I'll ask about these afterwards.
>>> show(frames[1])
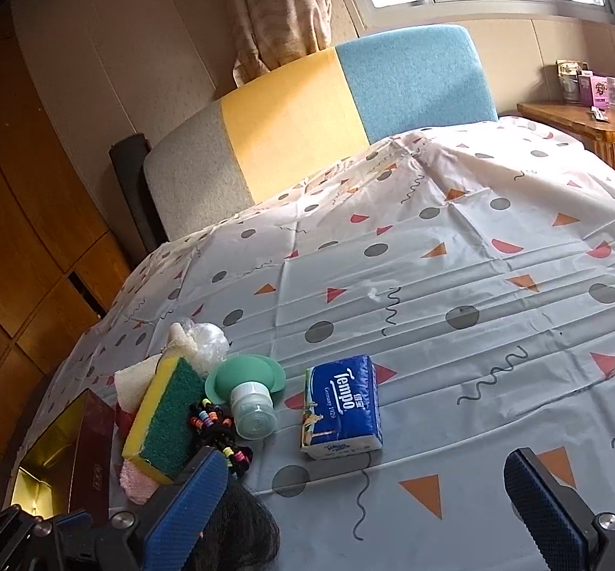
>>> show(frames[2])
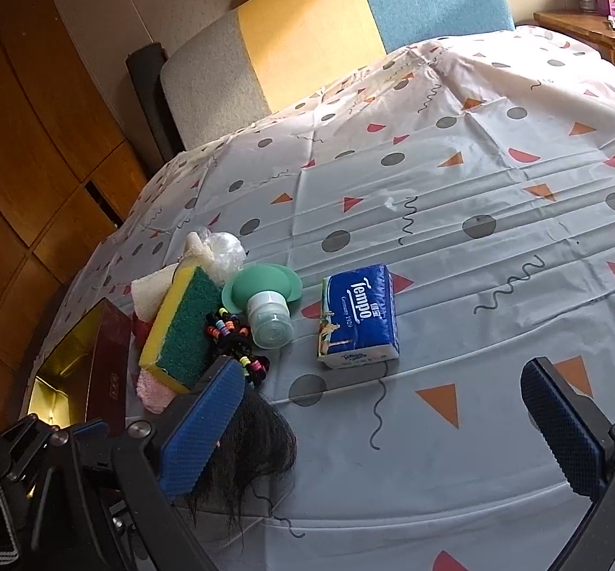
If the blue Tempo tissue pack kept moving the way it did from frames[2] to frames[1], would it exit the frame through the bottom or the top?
The bottom.
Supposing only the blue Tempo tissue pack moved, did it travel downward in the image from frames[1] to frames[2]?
No.
